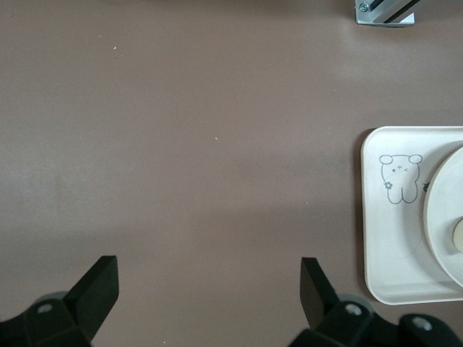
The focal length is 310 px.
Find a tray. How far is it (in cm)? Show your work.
Pixel: (404, 274)
Edge pixels: (421, 127), (421, 302)
Size in the image = 302 - 127 = 175 px
Physical size: about 22.3 cm
Depth = focal length * physical size / size in the image = 310 * 22.3 / 175 = 39.5 cm
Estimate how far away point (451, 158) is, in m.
0.39
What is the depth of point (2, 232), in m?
0.34
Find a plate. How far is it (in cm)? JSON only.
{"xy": [454, 196], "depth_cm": 40.2}
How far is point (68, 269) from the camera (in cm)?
34.9
